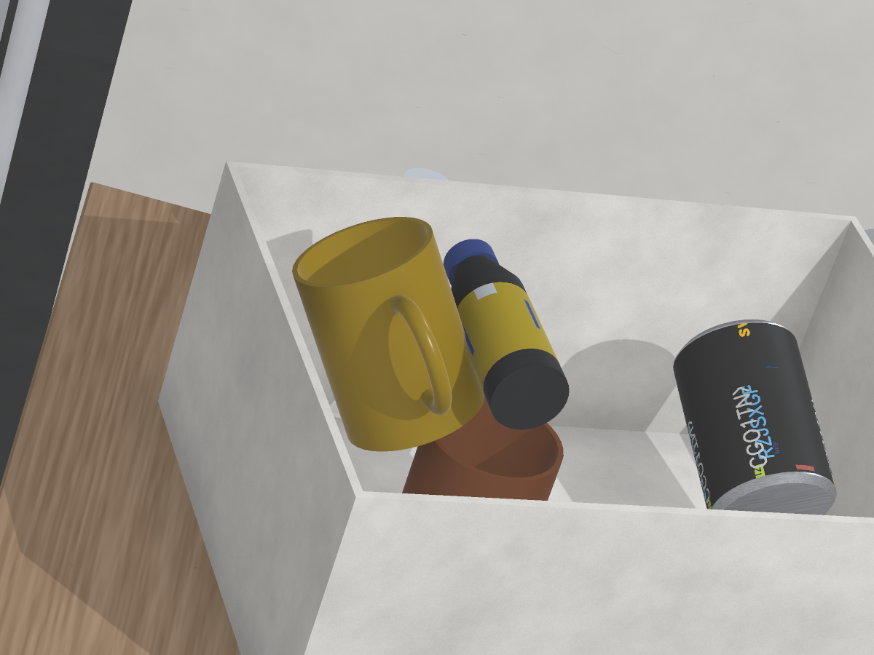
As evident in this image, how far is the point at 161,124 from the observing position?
2.581 meters

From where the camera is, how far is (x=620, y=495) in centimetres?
206.1

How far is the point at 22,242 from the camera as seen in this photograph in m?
3.564

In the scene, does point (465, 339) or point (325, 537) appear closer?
point (325, 537)

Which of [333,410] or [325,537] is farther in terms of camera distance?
[333,410]

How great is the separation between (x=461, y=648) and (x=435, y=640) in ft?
0.055

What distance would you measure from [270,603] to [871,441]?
0.416m

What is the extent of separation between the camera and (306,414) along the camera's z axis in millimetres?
1773

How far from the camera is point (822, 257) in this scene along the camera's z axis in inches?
81.83

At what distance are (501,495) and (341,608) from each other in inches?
7.19

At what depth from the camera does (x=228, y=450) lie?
1.888 m

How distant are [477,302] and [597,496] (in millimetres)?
202

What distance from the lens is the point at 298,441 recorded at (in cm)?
178.1

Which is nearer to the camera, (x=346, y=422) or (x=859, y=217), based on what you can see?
(x=346, y=422)

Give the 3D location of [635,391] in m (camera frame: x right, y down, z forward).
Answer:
(0.122, 0.039, 2.103)

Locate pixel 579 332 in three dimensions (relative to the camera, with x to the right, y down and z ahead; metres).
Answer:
(0.086, 0.003, 2.063)

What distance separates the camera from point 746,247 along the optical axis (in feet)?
6.751
